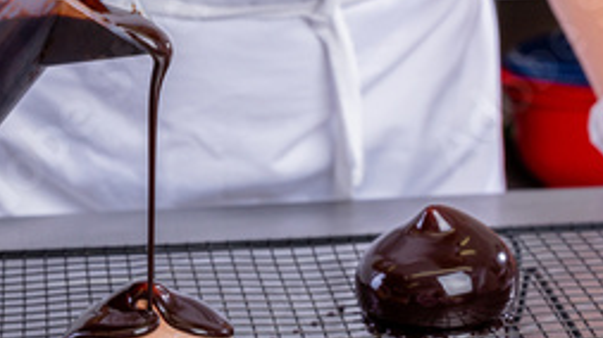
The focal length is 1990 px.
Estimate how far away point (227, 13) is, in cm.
107.3
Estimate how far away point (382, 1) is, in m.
1.10
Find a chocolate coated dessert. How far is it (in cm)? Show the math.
Location: (437, 277)
Opposite edges: (358, 289), (516, 265)
Size in pixels = √((516 − 358)² + (289 − 265)²) = 160 px
Actual size ≈ 6.9 cm
Depth = focal length × actual size / size in pixels = 1990 × 6.9 / 160 = 85.8 cm
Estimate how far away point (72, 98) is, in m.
1.08
